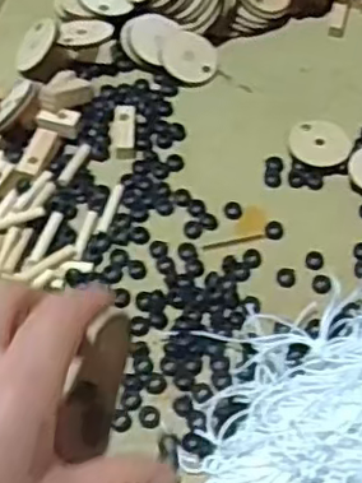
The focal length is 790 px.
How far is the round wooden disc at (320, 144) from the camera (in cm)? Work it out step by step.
Edges: (287, 143), (353, 143)
Physical size ≈ 3.7 cm
Size in pixels = 353 − 287 = 66 px
Distance = focal length × physical size ÷ size in pixels = 790 × 3.7 ÷ 66 = 44.3 cm
